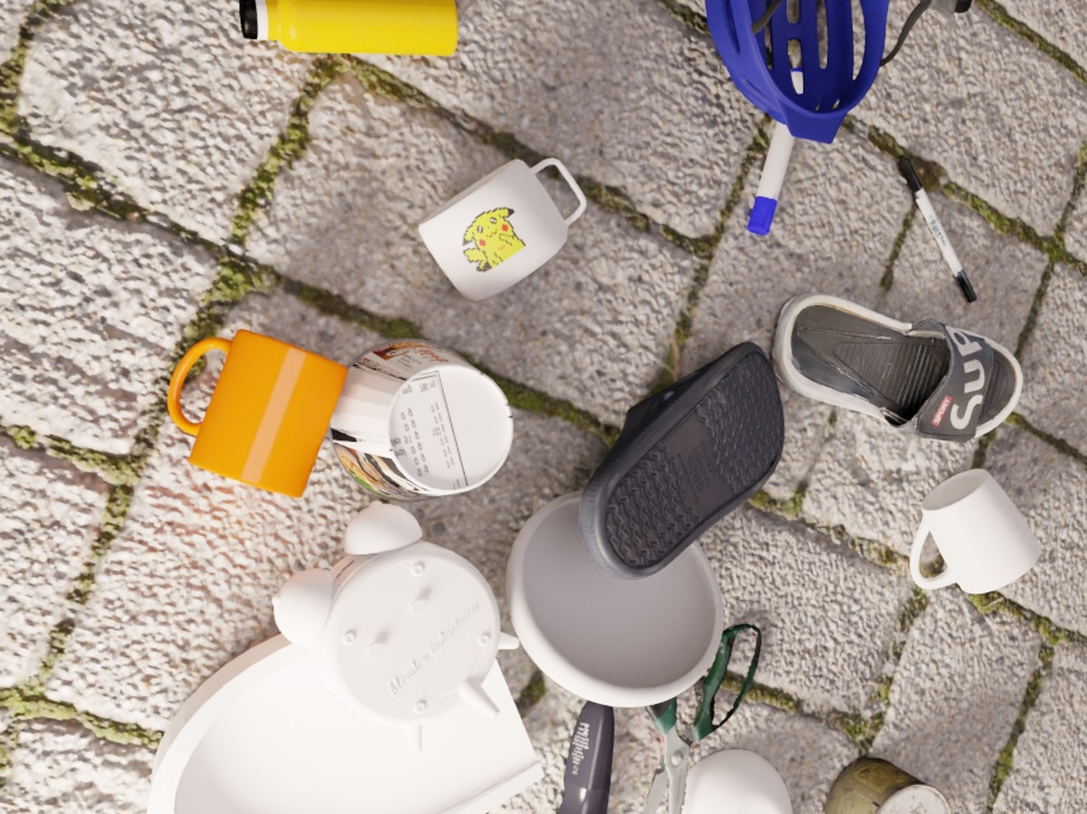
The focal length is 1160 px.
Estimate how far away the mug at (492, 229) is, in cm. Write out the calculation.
Edge pixels: (442, 271), (574, 178)
Real size ≈ 11.7 cm
Size in pixels = √((574 − 442)² + (271 − 178)²) = 161 px
Distance = focal length × real size / size in pixels = 1160 × 11.7 / 161 = 84.3 cm
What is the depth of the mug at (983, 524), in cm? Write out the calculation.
Edge pixels: (911, 547), (1040, 547)
Real size ≈ 11.8 cm
Size in pixels = 1040 − 911 = 129 px
Distance = focal length × real size / size in pixels = 1160 × 11.8 / 129 = 106.1 cm
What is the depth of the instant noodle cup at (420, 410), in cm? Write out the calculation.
Edge pixels: (329, 425), (513, 424)
Real size ≈ 13.0 cm
Size in pixels = √((513 − 329)² + (425 − 424)²) = 184 px
Distance = focal length × real size / size in pixels = 1160 × 13.0 / 184 = 82.0 cm
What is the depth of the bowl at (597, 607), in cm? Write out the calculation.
Edge pixels: (507, 599), (723, 600)
Real size ≈ 16.6 cm
Size in pixels = √((723 − 507)² + (600 − 599)²) = 216 px
Distance = focal length × real size / size in pixels = 1160 × 16.6 / 216 = 89.1 cm
